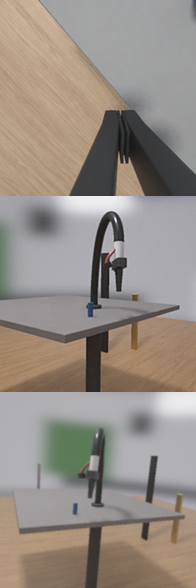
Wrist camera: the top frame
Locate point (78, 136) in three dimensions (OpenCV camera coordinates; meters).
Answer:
(-0.146, 0.289, 1.191)

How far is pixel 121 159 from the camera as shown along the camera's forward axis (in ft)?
0.27

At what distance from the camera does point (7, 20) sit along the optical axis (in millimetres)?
1017

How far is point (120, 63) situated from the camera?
0.21 meters

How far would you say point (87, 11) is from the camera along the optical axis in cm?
20.0

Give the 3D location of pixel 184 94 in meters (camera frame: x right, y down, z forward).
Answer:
(0.118, -0.005, 0.211)

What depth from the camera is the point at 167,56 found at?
0.20 metres

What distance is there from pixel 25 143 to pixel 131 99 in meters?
1.28

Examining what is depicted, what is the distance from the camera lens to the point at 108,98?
106.6cm

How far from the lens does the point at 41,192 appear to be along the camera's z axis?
1.42 metres

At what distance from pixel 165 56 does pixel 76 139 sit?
1092 mm

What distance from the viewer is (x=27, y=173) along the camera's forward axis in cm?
137.1

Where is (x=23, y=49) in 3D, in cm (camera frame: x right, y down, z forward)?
(-48.2, -31.7, 105.5)

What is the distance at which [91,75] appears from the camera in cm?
103.7
